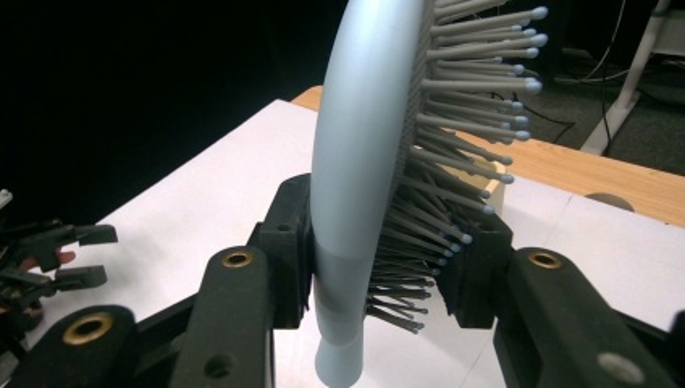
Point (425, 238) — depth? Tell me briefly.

Looks like 9.2 centimetres.

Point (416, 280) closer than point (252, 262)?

no

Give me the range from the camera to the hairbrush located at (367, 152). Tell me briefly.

It's roughly 6.5 centimetres from the lens.

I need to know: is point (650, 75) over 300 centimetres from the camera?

no

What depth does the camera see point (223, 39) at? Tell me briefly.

The depth is 125.1 centimetres.

